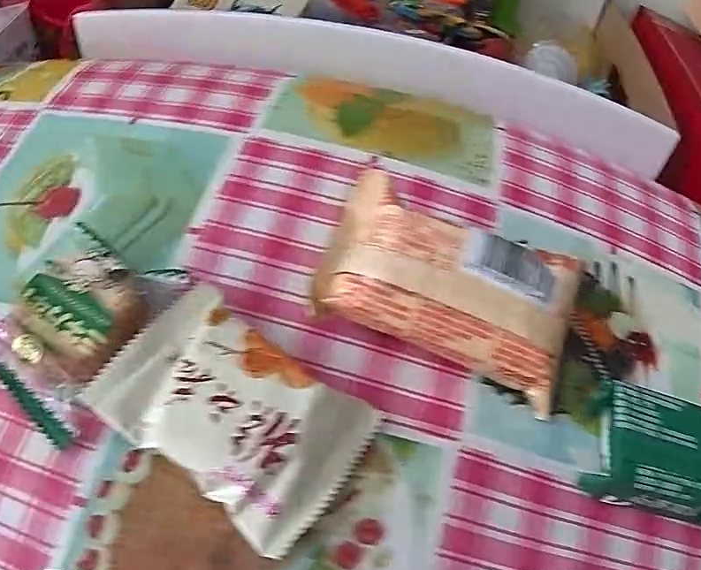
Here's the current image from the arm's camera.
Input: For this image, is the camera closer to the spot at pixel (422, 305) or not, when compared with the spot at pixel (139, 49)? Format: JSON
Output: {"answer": true}
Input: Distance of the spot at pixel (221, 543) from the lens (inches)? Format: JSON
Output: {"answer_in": 6.2}
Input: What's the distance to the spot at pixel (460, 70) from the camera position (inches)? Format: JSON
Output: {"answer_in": 12.1}
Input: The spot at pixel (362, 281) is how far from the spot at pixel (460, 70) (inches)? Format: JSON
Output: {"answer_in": 7.3}
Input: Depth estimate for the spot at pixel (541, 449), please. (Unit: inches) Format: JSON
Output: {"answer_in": 7.6}
